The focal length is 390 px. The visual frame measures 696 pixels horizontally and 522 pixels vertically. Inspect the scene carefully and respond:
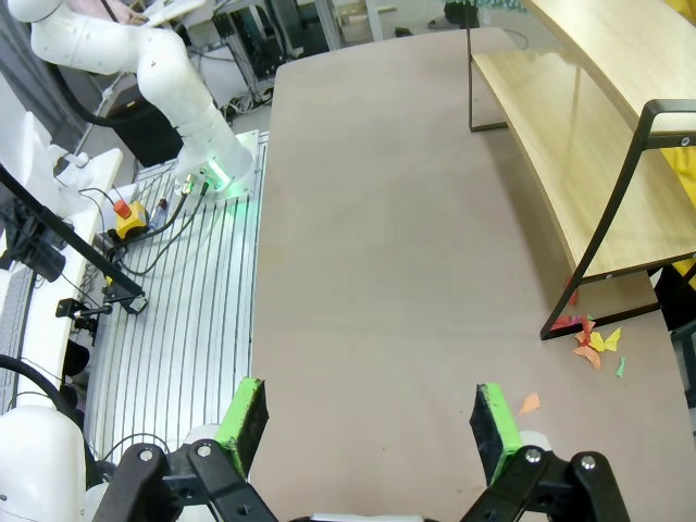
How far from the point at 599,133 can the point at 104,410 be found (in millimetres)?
1020

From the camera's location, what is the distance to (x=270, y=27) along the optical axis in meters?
2.264

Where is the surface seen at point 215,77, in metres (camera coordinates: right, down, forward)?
(-0.836, -1.229, 2.200)

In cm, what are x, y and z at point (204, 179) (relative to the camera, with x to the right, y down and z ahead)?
(-34.2, -21.9, 88.8)

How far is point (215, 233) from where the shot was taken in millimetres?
868

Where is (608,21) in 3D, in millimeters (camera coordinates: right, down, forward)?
(228, -217, 236)

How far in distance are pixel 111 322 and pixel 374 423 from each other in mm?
700

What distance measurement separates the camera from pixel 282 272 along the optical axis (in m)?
0.601

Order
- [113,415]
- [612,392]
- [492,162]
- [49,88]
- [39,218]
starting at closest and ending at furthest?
[612,392] → [39,218] → [492,162] → [113,415] → [49,88]

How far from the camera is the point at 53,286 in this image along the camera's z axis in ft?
2.578

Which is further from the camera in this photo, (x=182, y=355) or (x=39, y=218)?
(x=182, y=355)

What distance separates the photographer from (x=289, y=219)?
2.137 ft

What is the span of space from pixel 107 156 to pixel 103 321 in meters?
0.526

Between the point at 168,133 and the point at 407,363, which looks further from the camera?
the point at 168,133

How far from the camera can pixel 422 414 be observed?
451mm

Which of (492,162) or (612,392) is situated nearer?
(612,392)

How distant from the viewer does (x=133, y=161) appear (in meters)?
2.447

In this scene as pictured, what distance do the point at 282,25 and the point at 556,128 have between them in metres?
2.142

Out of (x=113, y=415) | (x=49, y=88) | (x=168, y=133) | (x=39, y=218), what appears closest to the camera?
(x=39, y=218)

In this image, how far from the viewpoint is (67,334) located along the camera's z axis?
2.352ft

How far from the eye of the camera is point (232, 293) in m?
0.777

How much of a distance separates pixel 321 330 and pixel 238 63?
215.8 centimetres

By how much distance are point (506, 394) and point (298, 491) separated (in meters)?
0.284
